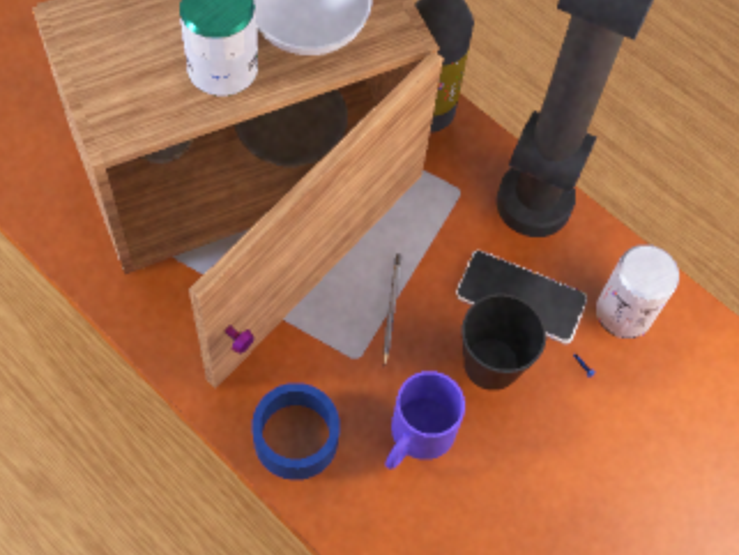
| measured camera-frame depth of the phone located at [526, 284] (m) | 1.46 |
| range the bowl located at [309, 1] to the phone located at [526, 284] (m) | 0.42 |
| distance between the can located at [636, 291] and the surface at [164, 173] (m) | 0.58 |
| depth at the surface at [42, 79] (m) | 1.55 |
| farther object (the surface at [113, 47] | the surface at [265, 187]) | surface at [265, 187] |
